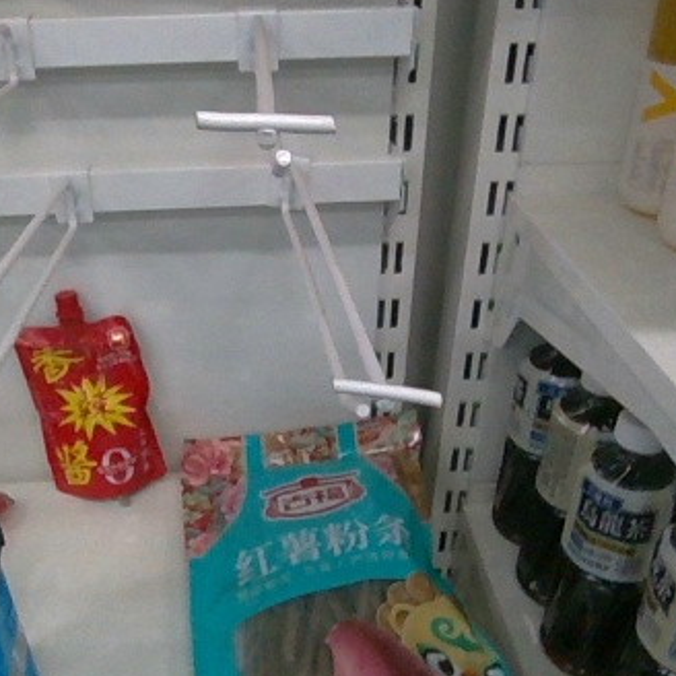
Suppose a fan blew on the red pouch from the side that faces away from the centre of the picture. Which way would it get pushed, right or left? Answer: right
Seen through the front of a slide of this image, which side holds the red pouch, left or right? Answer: left
